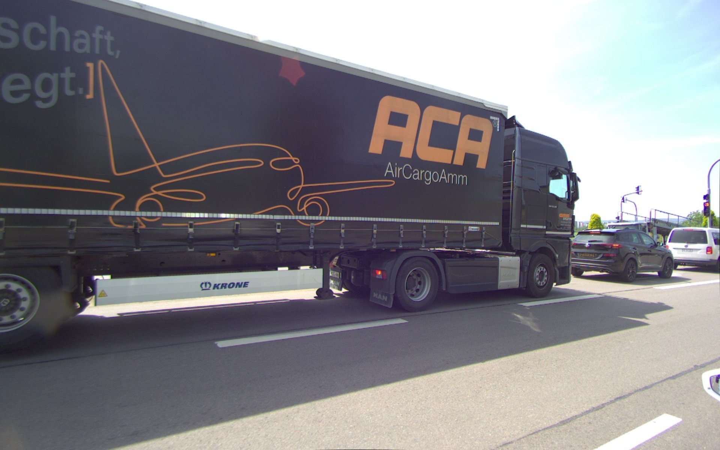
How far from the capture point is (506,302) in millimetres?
7632

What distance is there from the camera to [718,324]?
6158 mm

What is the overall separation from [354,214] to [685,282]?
37.3ft

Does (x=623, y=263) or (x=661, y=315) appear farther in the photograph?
(x=623, y=263)

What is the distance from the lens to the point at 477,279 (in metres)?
7.44

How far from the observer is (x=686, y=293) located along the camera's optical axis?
943cm

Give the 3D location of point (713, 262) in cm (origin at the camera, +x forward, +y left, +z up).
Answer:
(1588, -1507, -144)

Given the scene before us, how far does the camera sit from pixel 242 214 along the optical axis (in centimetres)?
503

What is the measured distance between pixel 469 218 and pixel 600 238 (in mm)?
7168

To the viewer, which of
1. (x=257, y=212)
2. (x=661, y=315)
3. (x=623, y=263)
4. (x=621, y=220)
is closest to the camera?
(x=257, y=212)

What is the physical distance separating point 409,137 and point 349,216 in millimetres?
1778

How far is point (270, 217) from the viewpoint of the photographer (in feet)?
17.1

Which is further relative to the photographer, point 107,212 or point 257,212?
point 257,212

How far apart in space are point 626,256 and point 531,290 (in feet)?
20.2

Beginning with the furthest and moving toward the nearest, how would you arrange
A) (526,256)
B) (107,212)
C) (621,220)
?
(621,220) > (526,256) > (107,212)

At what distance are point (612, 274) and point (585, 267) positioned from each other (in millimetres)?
924

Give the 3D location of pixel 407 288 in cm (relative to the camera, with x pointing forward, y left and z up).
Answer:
(670, -82, -106)

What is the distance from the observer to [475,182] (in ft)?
24.4

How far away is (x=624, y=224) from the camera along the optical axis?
3111cm

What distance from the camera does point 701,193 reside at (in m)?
22.0

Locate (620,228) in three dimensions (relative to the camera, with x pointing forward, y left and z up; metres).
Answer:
(31.35, -21.88, -0.09)

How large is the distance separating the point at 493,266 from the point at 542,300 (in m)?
1.29

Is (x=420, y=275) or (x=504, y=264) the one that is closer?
(x=420, y=275)
